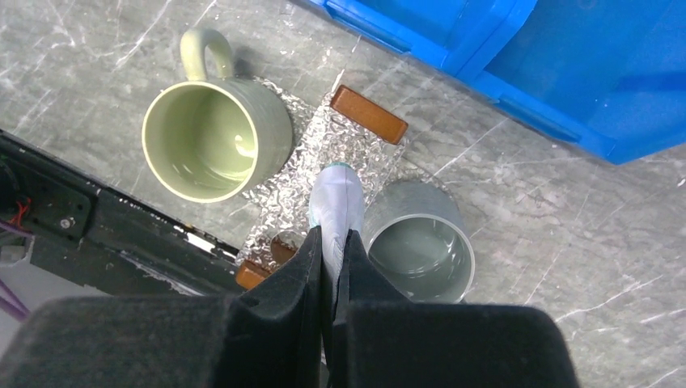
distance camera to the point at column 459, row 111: 0.330m
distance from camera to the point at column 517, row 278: 0.372m
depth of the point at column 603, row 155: 0.279m
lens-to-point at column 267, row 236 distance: 0.311m
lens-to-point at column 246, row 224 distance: 0.375m
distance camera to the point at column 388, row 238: 0.357m
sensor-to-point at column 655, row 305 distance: 0.372m
